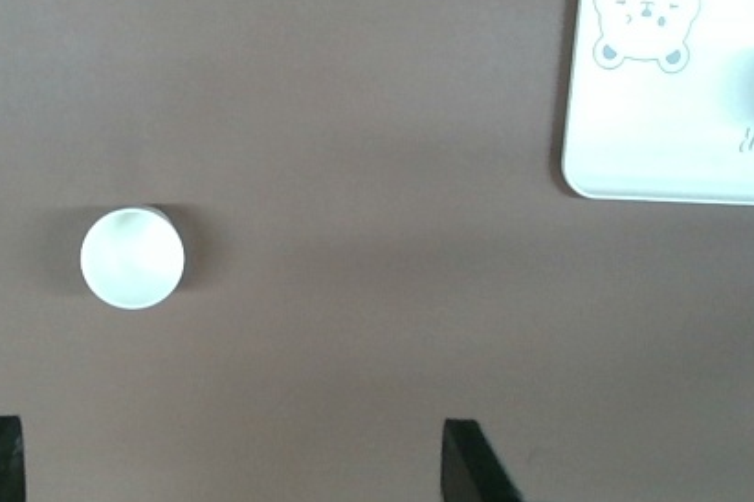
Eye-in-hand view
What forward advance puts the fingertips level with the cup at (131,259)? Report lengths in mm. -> 374 mm forward.
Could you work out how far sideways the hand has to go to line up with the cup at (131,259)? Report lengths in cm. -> I'd say 10.1 cm left.
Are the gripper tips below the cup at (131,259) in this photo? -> Yes.
